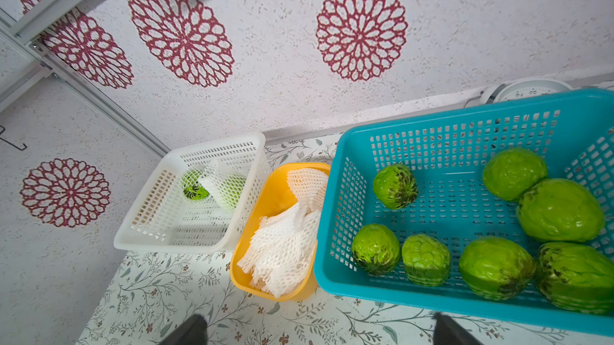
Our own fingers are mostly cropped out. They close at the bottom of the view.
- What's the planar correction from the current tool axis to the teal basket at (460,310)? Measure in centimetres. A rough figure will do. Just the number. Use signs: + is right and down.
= [12, 8]
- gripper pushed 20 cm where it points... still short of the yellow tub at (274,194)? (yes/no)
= yes
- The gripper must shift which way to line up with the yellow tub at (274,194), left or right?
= left
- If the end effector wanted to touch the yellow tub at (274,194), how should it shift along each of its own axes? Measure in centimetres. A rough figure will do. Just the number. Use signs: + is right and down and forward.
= [-10, 14, 39]
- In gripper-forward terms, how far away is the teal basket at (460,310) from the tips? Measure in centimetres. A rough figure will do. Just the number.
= 7
